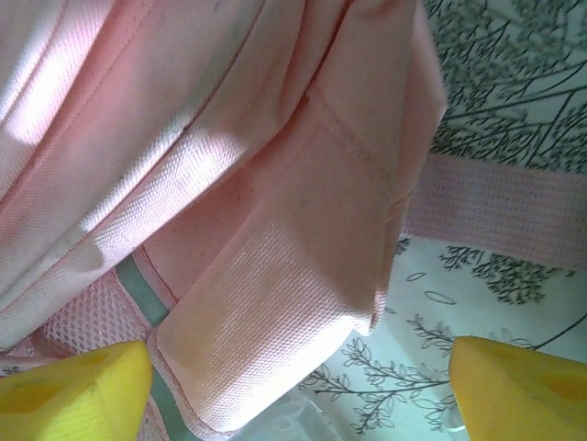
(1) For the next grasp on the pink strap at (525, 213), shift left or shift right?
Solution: Right
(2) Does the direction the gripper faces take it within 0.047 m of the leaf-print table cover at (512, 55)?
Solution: No
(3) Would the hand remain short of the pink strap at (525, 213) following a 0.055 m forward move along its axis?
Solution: No
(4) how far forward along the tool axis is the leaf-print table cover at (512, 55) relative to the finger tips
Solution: Around 40 mm
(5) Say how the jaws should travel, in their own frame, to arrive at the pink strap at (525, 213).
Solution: 65 mm to the right; 30 mm up; 23 mm forward
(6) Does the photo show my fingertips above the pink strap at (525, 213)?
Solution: No
